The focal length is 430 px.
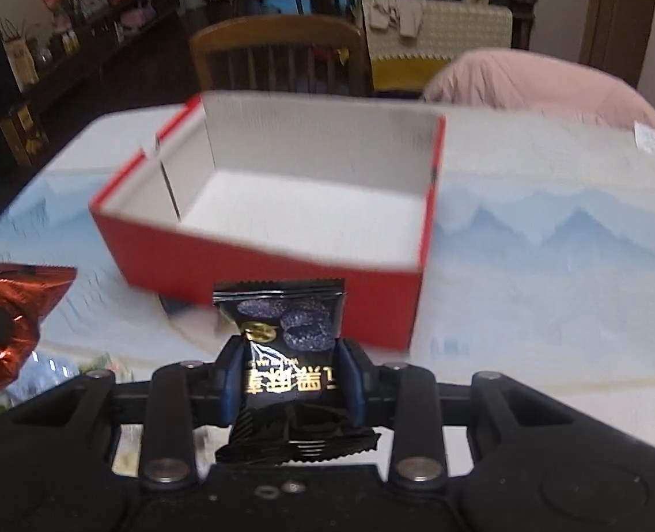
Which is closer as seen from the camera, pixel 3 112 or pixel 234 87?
pixel 234 87

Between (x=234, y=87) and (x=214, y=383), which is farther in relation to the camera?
(x=234, y=87)

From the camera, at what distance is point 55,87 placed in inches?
88.28

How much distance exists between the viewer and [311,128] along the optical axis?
0.455m

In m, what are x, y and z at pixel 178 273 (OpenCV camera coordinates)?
(-0.128, 0.007, 0.354)

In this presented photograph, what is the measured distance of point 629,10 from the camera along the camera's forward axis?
1522 millimetres

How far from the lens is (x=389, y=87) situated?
1.950 m

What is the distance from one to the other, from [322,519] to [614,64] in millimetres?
2596

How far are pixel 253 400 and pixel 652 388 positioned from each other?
37.2 cm

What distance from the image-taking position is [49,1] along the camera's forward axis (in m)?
2.239

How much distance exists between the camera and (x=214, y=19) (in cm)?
359.8

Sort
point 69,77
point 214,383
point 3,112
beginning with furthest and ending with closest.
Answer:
point 69,77 → point 3,112 → point 214,383

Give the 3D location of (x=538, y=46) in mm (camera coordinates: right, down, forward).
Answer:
(1091, -1084, 1779)

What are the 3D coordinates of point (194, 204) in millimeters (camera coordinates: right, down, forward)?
(-158, -73, 490)

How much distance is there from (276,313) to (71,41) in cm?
329.6

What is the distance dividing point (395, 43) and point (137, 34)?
8.434 ft

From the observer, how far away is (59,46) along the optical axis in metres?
2.344

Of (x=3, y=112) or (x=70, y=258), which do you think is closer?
(x=70, y=258)

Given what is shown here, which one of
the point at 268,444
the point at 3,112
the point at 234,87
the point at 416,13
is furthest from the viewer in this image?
the point at 3,112

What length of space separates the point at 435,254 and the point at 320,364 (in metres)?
0.308

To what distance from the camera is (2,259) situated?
1.450ft

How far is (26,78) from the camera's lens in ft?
6.505

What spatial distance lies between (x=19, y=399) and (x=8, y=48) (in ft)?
8.636
